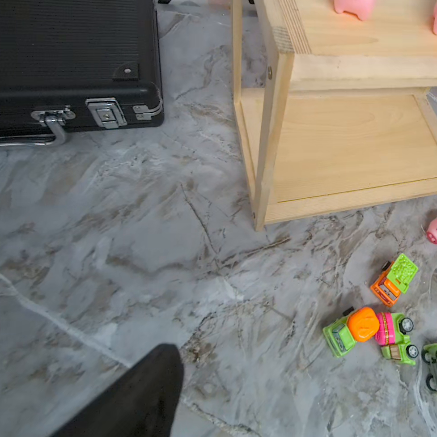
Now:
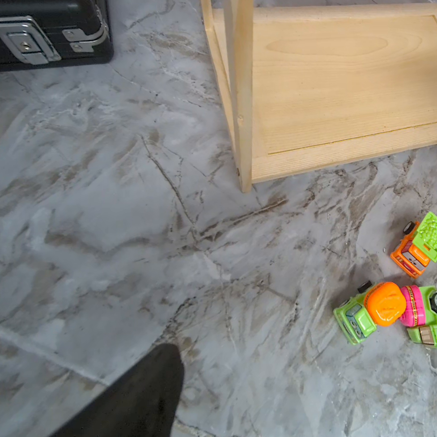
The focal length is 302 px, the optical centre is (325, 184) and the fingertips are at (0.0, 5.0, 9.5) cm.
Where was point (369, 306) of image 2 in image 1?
[350, 325]
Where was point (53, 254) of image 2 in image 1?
[111, 272]
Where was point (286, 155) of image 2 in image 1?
[291, 203]
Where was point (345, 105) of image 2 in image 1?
[340, 165]
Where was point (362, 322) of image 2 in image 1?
[344, 337]
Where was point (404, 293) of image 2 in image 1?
[378, 317]
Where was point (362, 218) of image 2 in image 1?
[349, 255]
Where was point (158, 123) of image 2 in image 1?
[193, 174]
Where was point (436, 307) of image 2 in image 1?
[403, 329]
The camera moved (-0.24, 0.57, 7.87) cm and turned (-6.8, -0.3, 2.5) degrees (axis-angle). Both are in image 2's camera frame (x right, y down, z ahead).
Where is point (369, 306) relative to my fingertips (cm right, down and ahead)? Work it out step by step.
In image 1: (350, 325)
Lens distortion: small, but non-square pixels can throw off triangulation
Estimated depth ~ 22.4 cm
Right of the camera ~ 3.2 cm
Down from the camera ~ 8.5 cm
From the fingertips = (right, down, depth) - fingertips = (3.2, 8.5, 22.4) - (0.0, 5.0, 9.5) = (3.2, 3.5, 12.9) cm
Would the fingertips close on that exact spot? no
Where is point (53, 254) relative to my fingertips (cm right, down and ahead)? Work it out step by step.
In image 1: (111, 272)
Lens distortion: small
Corrected for the turn = (111, 272) rotated by (6.8, 0.3, -2.5) degrees = (123, 243)
Disparity in x = 123 - 53 = 70 px
Pixels from centre = 123 - 325 = -202 px
Depth = (focal length * move right - pixels from centre * move ahead) / disparity = (302 * (-0.24) - (-202) * 7.87) / 70 = (-72.48 - (-1589.74)) / 70 = 1517.26 / 70 = 21.7 cm
Right of the camera ~ -19.6 cm
Down from the camera ~ 4.7 cm
From the fingertips = (right, down, depth) - fingertips = (-19.6, 4.7, 21.7) - (0.0, 5.0, 9.5) = (-19.6, -0.3, 12.2) cm
Would the fingertips close on that exact spot? no
